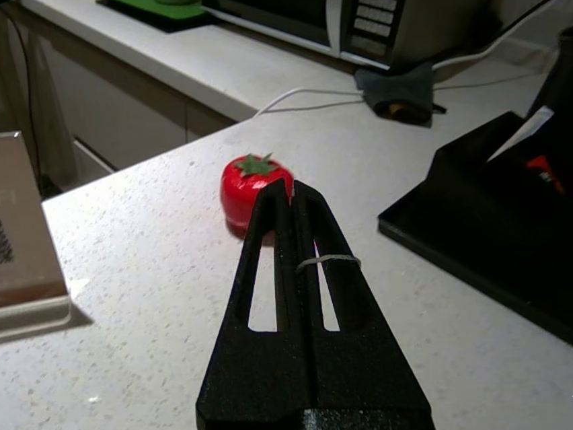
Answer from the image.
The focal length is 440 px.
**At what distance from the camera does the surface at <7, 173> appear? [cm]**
26.8 centimetres.

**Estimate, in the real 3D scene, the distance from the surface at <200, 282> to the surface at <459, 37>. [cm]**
72.8 centimetres.

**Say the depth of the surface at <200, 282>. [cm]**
38.4 centimetres.

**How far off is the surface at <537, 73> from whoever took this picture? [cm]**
89.4 centimetres.

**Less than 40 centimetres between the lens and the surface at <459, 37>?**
Nope.

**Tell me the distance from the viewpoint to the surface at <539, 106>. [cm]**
51.1 centimetres.

